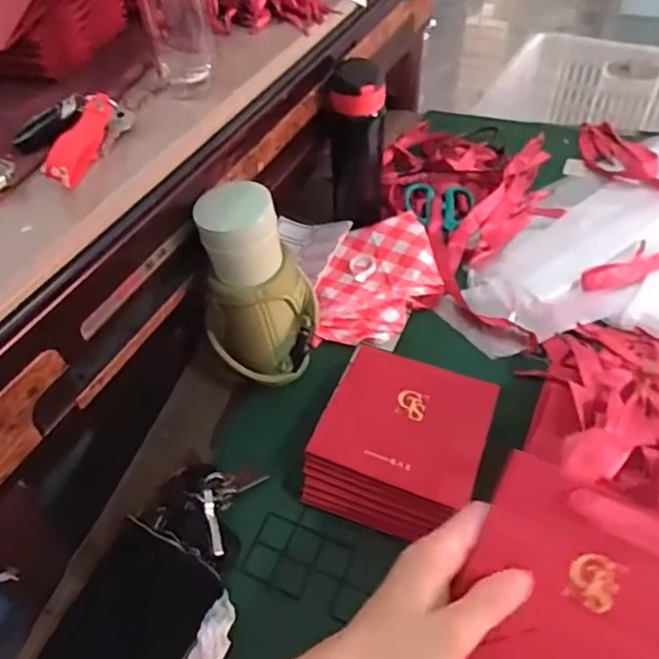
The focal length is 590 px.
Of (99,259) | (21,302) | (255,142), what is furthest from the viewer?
(255,142)

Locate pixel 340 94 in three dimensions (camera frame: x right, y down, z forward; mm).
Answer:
(11, -266, 658)

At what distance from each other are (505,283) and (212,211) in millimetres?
378

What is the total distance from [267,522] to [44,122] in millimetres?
401

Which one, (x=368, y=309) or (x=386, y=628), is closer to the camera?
(x=386, y=628)

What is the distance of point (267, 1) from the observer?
2.041ft

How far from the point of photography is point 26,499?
0.647 meters

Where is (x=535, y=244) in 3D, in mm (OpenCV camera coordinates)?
(251, -105, 743)

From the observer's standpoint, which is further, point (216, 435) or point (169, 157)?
point (216, 435)

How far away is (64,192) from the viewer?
0.450m

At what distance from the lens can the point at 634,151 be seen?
2.755ft

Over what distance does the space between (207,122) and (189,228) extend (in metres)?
0.094

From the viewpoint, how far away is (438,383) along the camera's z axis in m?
0.575

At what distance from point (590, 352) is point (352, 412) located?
228 mm

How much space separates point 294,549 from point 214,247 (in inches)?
10.88

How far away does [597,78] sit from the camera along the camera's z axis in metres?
1.356

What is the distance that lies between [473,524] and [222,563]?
0.243m

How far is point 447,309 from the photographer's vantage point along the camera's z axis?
682 millimetres

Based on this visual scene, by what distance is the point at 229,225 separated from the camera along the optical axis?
481 millimetres

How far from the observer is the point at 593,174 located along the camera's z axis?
0.824 m

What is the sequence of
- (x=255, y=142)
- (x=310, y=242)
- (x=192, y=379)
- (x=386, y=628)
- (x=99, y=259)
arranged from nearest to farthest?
(x=386, y=628) → (x=99, y=259) → (x=255, y=142) → (x=192, y=379) → (x=310, y=242)

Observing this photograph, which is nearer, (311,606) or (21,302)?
(21,302)

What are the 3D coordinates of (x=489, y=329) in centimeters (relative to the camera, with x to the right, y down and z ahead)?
(17.5, -0.1, 66.9)
